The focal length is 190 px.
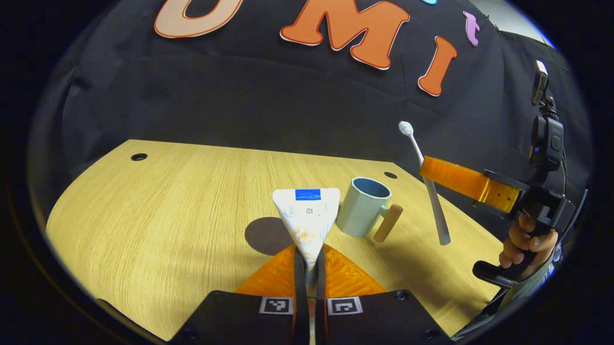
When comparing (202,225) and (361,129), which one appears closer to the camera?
(202,225)

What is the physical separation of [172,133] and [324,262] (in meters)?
0.63

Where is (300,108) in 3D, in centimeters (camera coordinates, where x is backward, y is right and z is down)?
(-55.2, -2.1, -22.5)

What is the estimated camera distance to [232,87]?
0.45 m

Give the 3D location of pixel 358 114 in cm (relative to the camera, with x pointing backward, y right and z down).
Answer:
(-60.7, 17.8, -22.6)

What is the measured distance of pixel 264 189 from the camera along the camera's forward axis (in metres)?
0.44

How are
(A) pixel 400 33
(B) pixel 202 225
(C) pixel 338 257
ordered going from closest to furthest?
(C) pixel 338 257 < (B) pixel 202 225 < (A) pixel 400 33

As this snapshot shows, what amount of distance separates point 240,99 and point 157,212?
406 millimetres

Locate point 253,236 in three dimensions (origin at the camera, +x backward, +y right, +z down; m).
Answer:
(-0.296, -0.092, 0.125)

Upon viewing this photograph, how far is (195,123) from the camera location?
1.633 ft

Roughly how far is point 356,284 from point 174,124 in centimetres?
64.4

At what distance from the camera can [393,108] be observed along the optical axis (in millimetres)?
598

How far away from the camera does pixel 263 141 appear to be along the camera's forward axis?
1.995 feet

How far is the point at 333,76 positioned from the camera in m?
0.50

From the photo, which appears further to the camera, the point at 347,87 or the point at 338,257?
the point at 347,87

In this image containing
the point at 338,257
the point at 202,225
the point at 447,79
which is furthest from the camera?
the point at 447,79

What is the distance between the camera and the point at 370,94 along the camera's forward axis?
1.840 ft

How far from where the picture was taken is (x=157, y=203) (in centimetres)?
28.5

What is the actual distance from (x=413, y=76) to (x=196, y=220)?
2.641 feet

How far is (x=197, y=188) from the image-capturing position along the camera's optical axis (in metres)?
0.37

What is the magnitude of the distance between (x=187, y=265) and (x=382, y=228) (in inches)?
13.04

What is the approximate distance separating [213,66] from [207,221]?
44.3 centimetres

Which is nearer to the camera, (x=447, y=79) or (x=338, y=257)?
(x=338, y=257)
